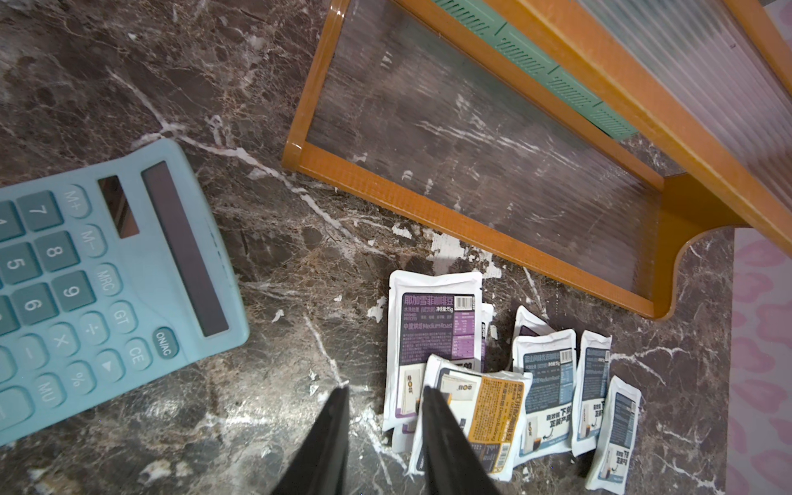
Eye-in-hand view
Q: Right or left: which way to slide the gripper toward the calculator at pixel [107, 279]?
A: Left
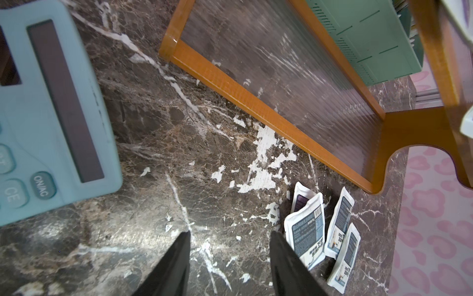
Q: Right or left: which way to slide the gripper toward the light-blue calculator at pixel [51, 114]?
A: Left
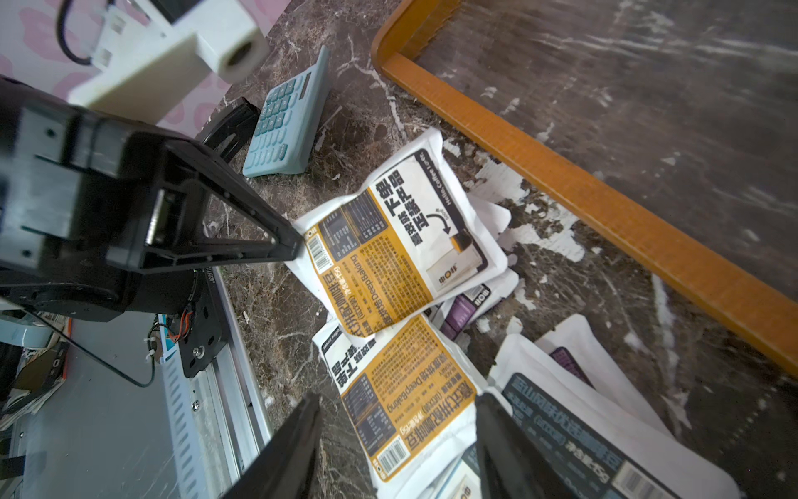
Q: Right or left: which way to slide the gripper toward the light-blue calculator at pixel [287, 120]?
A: Left
